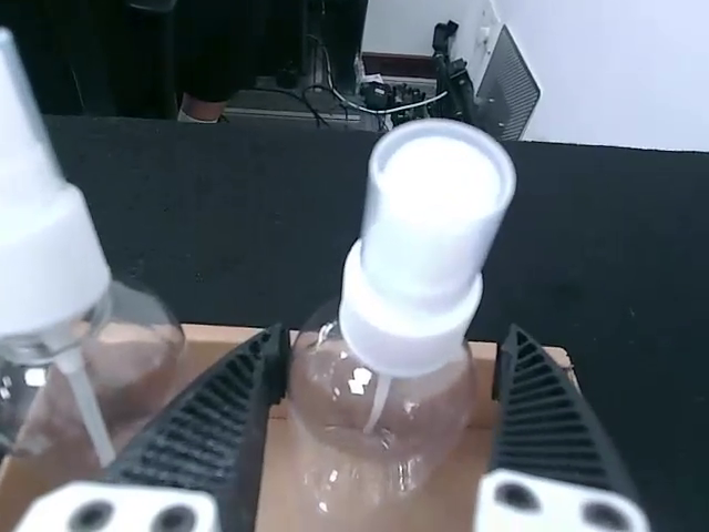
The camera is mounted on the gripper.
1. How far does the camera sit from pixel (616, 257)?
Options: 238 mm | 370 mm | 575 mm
238 mm
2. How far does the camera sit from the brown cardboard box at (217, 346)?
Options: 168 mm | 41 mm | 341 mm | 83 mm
168 mm
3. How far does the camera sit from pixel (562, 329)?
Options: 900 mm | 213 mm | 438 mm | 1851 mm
213 mm
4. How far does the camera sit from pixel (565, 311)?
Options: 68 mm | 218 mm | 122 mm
218 mm
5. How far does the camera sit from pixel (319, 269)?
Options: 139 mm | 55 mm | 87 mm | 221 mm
221 mm
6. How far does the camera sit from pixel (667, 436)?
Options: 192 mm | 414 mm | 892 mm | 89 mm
192 mm
